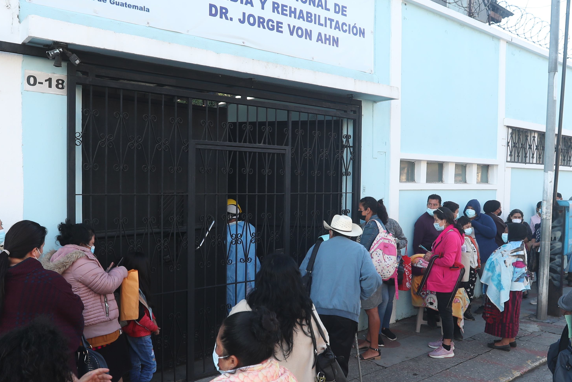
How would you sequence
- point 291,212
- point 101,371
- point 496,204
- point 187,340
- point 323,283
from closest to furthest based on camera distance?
point 101,371
point 323,283
point 187,340
point 291,212
point 496,204

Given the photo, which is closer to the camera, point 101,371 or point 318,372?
point 101,371

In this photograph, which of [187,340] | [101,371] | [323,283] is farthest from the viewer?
[187,340]

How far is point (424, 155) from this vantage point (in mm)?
7484

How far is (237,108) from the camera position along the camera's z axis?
18.0ft

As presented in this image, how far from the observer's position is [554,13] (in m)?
7.50

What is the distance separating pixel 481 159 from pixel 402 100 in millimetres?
2297

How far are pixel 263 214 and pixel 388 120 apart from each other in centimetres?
232

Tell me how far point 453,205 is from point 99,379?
218 inches

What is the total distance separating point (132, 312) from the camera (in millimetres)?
3879

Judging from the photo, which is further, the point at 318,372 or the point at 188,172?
the point at 188,172

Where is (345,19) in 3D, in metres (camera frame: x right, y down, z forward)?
(0.71, -2.06, 6.24)

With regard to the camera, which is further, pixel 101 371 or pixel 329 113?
pixel 329 113

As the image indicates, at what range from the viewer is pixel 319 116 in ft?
19.7

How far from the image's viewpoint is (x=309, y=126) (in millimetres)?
6047

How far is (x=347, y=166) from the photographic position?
21.0 feet

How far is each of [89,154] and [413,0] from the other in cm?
507

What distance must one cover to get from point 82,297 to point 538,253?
24.8 ft

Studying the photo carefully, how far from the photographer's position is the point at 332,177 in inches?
252

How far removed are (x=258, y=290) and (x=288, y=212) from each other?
283 cm

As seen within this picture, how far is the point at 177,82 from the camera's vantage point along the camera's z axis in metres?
4.51

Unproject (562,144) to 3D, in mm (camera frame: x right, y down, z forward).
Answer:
(5430, -910, 10353)

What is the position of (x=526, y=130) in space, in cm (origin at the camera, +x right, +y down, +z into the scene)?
(446, -112, 974)
